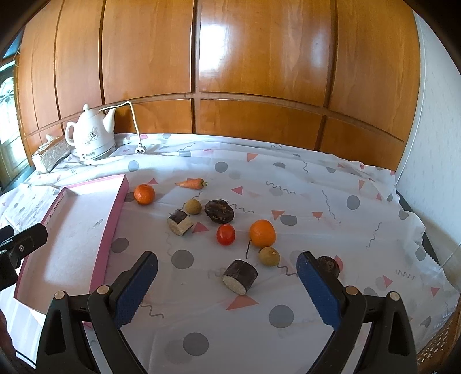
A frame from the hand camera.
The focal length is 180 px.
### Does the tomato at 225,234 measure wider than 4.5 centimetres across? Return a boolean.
false

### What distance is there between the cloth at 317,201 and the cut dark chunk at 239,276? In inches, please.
In the real scene, the cloth at 317,201 and the cut dark chunk at 239,276 are separated by 9.8 inches, point to point.

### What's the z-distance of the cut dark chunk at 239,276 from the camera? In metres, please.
The distance between the lens and the cut dark chunk at 239,276 is 0.177 metres.

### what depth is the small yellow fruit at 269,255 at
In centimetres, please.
The small yellow fruit at 269,255 has a depth from the camera of 21.4 centimetres.

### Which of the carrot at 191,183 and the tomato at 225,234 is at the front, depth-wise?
From the camera's viewpoint, the closer of the carrot at 191,183 and the tomato at 225,234 is the tomato.

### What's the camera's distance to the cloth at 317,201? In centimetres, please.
The cloth at 317,201 is at a depth of 33.6 centimetres.

